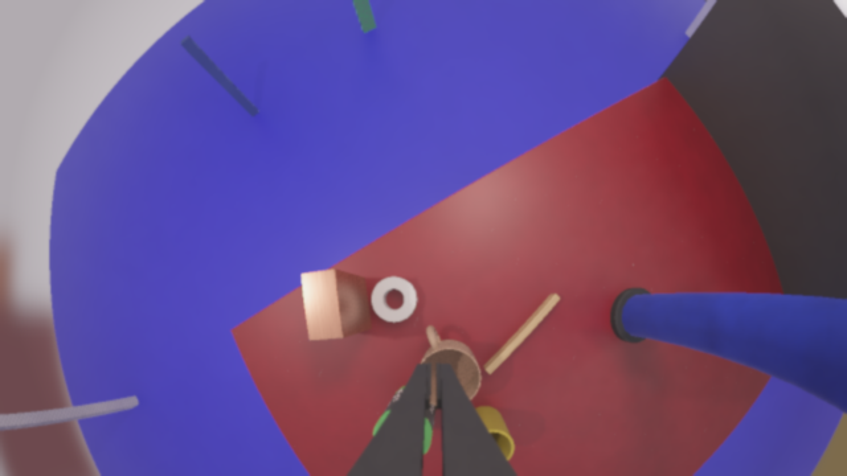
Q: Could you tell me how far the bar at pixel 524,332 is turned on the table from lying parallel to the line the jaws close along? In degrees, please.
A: 45 deg
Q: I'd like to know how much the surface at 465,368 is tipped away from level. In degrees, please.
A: 1 deg
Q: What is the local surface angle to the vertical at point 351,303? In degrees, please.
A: 0 deg
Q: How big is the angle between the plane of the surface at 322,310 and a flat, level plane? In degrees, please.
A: 0 deg
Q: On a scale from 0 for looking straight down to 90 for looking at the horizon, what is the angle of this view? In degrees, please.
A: 13 deg
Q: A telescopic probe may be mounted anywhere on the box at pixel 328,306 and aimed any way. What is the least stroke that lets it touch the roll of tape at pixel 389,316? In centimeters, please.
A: 1.1 cm
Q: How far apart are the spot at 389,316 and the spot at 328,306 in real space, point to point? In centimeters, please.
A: 12.0 cm
